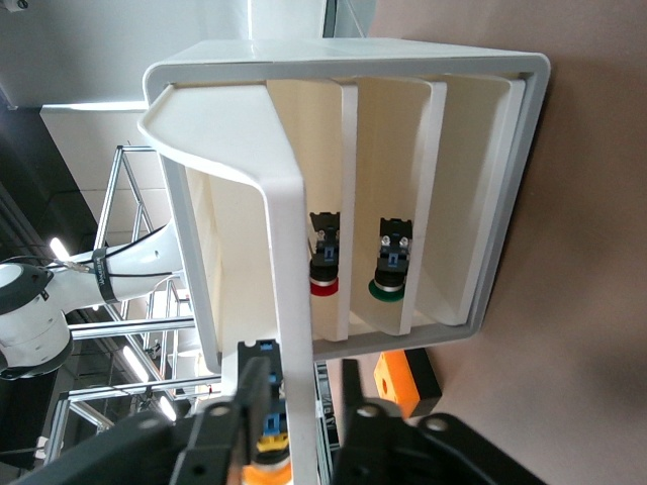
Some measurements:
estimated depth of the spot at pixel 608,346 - 0.27 m
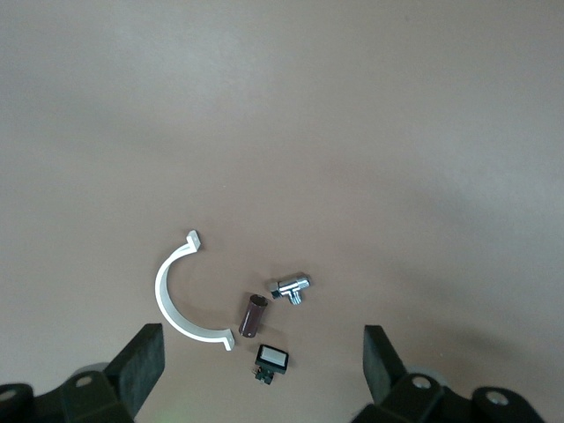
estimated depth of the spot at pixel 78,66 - 0.47 m
